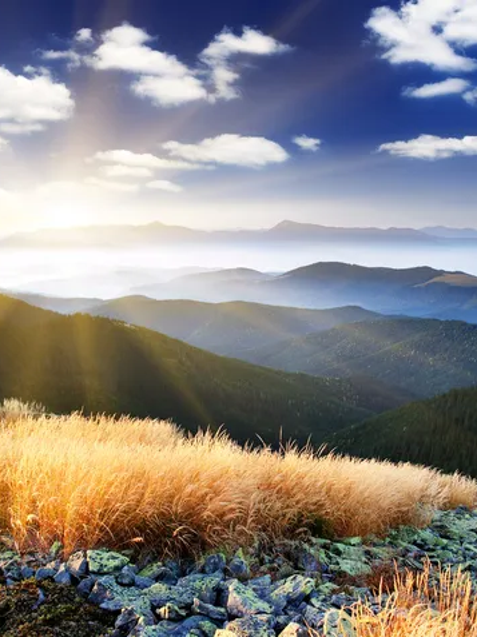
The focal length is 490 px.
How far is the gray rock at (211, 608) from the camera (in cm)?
419.9
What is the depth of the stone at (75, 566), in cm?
475.0
